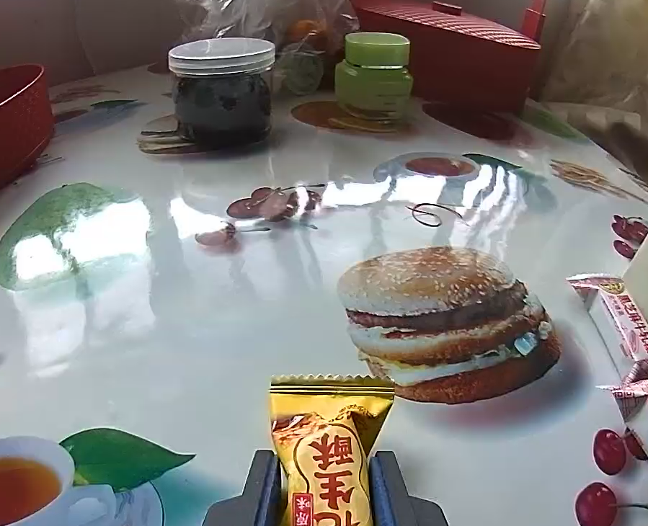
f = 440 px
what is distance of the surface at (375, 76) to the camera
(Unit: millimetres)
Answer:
311 mm
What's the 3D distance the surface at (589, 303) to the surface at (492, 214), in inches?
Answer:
3.1 in
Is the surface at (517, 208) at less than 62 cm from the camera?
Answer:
Yes
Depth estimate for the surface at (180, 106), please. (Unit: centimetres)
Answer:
27.3 cm
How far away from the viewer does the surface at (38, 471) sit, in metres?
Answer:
0.110 m
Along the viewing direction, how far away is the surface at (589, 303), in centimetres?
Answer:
18.5 cm
